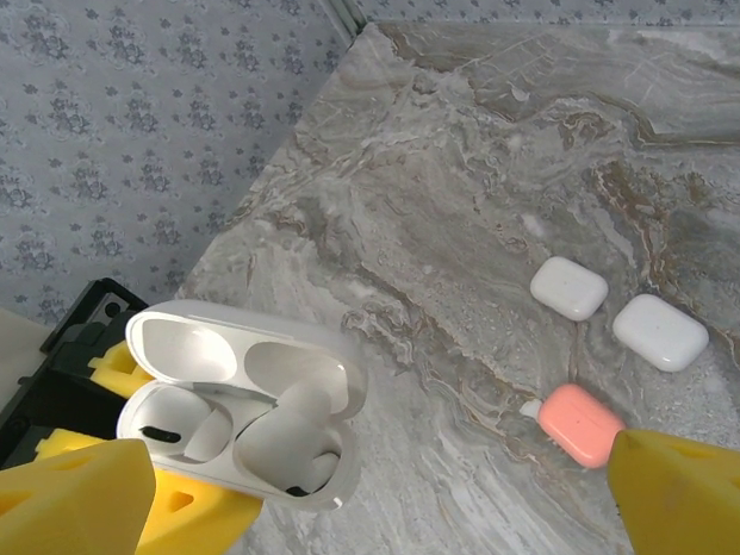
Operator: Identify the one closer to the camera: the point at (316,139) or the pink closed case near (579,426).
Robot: the pink closed case near (579,426)
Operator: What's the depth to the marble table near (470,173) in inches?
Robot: 20.4 inches
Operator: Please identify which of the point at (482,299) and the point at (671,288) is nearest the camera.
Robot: the point at (671,288)
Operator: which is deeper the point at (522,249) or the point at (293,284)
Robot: the point at (293,284)
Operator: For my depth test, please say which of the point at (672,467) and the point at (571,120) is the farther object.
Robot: the point at (571,120)
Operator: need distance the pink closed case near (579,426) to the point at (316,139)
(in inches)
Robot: 20.5 inches
